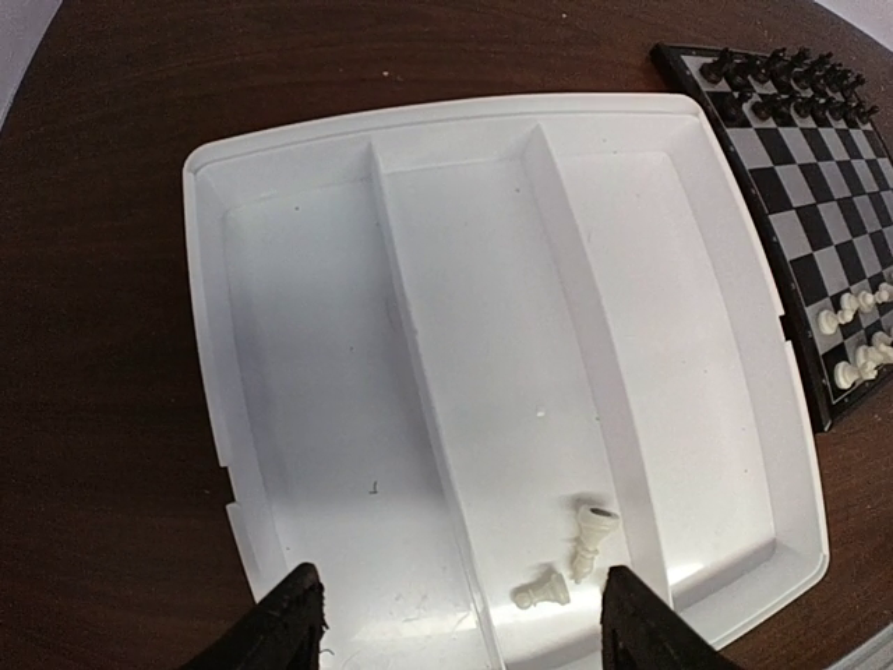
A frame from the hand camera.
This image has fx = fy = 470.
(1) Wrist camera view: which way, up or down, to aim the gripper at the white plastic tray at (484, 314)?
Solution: Should be up.
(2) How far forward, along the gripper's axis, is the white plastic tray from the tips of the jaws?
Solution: 14.1 cm forward.
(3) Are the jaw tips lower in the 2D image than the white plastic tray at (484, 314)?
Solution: Yes.
